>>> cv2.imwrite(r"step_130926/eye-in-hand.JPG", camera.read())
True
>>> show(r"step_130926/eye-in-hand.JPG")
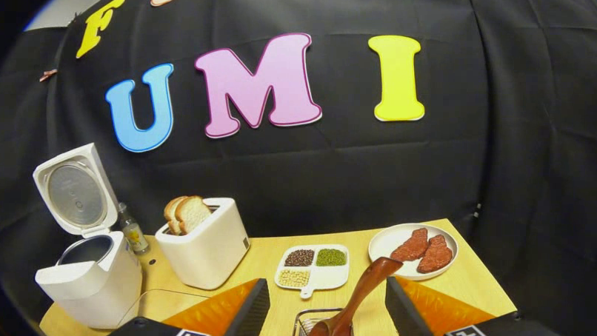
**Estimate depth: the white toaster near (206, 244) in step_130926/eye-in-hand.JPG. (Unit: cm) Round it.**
44

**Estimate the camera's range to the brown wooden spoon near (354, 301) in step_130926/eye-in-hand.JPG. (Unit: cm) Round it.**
24

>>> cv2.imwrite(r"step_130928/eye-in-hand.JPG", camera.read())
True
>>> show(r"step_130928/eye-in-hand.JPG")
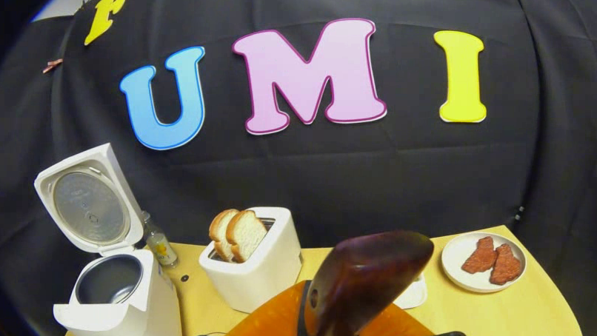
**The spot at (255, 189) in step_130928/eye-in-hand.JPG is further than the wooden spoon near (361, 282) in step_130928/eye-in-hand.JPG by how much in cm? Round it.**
60

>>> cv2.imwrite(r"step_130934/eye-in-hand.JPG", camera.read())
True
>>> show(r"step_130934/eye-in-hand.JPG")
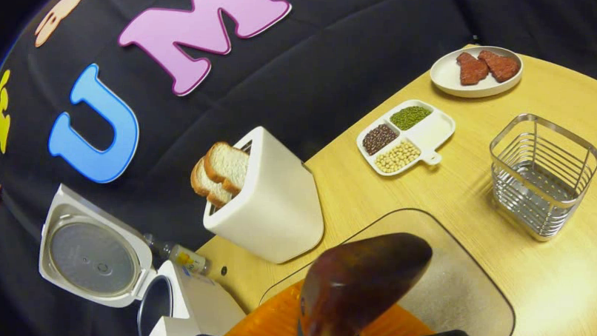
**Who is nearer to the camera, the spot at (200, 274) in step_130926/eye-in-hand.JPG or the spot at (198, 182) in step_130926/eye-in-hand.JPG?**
spot at (200, 274) in step_130926/eye-in-hand.JPG

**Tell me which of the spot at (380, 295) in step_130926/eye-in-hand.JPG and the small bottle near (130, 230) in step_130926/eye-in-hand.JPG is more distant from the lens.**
small bottle near (130, 230) in step_130926/eye-in-hand.JPG

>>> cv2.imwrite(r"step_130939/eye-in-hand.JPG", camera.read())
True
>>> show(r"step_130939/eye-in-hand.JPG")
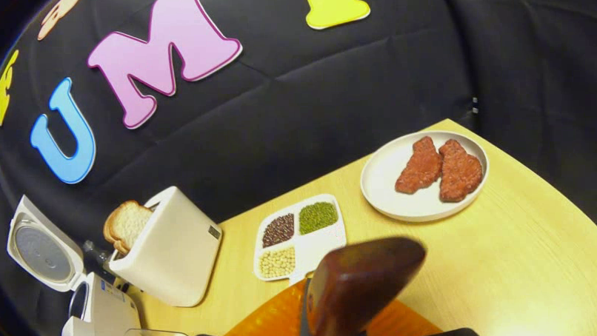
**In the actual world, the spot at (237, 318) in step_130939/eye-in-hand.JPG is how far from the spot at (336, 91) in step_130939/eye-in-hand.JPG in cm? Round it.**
54

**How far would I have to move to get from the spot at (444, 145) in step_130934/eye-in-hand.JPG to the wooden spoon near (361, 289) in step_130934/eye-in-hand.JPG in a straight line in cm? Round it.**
33

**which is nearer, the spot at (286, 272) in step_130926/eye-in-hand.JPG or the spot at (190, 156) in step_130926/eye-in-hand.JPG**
spot at (286, 272) in step_130926/eye-in-hand.JPG

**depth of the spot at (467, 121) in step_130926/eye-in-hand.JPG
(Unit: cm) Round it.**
62

